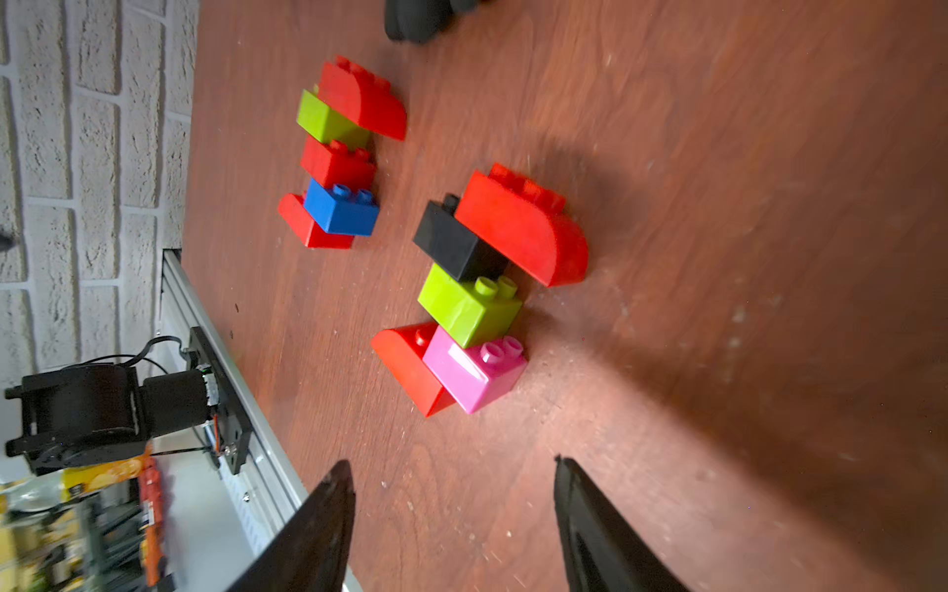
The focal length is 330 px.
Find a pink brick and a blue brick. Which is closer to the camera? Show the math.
Pink brick: at (479, 373), depth ≈ 12.9 cm
Blue brick: at (343, 212), depth ≈ 19.3 cm
Comparison: 12.9 < 19.3
Closer to the camera: pink brick
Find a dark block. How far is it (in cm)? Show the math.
Location: (452, 245)
Edge pixels: (426, 207), (481, 276)
Size in pixels = √((481 − 426)² + (276 − 207)²) = 88 px
True size ≈ 3.8 cm
Distance from the camera = focal length × true size ÷ size in pixels = 330 × 3.8 ÷ 88 = 14.2 cm
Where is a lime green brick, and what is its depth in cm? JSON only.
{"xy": [475, 309], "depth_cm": 13.0}
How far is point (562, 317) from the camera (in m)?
0.14
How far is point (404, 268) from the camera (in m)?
0.19
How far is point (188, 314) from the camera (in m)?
0.48
